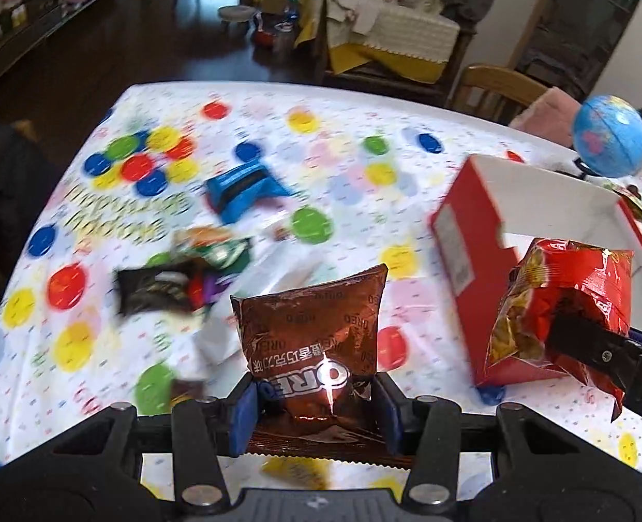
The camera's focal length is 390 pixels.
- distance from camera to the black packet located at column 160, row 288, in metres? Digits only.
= 0.306
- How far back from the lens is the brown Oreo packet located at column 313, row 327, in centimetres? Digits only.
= 14.6
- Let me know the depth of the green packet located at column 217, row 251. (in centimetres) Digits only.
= 31.7
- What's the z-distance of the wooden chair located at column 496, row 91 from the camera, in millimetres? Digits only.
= 875
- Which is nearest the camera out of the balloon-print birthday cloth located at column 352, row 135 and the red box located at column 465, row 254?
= red box
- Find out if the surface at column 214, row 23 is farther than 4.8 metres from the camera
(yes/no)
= No.
